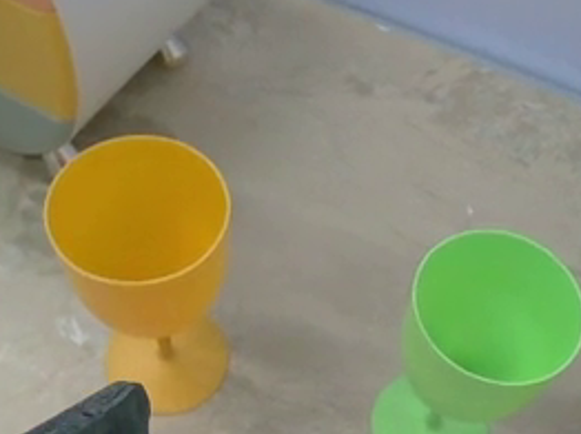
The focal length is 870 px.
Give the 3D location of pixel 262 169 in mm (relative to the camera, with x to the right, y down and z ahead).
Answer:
(-18, -33, 640)

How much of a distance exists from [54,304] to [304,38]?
11.58 inches

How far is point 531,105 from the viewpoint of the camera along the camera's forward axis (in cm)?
69.5

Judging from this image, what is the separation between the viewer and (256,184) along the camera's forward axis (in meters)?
0.63

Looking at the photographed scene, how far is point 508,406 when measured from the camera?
40.0cm

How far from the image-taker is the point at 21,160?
24.78 inches

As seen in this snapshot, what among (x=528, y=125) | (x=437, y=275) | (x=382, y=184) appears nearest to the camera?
(x=437, y=275)

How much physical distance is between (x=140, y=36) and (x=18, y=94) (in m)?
0.08

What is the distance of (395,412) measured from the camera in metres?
0.54

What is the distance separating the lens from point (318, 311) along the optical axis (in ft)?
1.90

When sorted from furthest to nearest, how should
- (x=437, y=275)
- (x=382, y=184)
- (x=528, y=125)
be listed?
(x=528, y=125) > (x=382, y=184) > (x=437, y=275)

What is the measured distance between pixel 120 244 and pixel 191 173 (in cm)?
5.8

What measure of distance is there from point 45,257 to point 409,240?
0.24m

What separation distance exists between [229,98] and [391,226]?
0.16 meters

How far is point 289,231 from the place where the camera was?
0.61 meters

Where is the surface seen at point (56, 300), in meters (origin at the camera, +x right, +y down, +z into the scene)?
(-0.146, 0.054, 0.572)

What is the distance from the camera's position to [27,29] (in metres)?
0.48

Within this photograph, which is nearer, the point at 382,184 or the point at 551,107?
the point at 382,184

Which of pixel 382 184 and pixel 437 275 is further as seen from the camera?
pixel 382 184

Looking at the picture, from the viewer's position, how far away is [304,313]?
1.895 feet

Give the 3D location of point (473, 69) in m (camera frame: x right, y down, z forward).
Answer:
(0.151, -0.120, 0.713)

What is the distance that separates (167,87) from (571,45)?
1.064 feet

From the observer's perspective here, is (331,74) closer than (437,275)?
No
